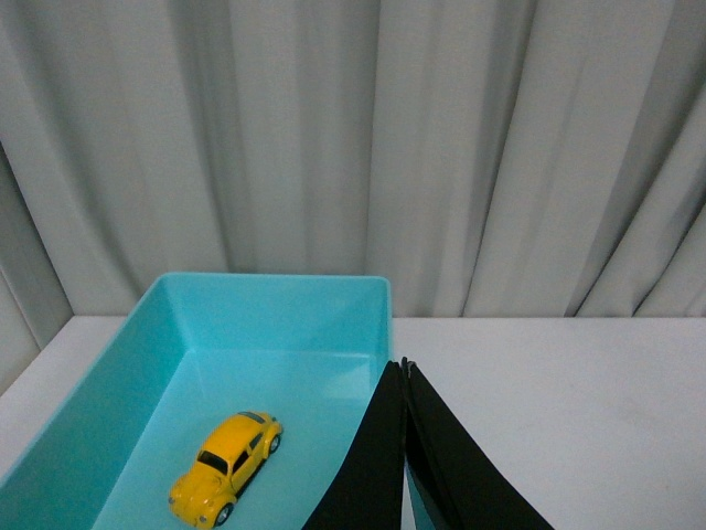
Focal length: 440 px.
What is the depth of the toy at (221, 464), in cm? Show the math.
True size ~ 4.8 cm
Opposite edges: (200, 449), (248, 483)
Apparent size = sqrt((248 - 200)**2 + (483 - 449)**2) = 59 px
Depth = focal length * true size / apparent size = 440 * 4.8 / 59 = 35.8 cm
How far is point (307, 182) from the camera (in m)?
0.450
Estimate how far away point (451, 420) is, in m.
0.078
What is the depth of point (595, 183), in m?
0.443
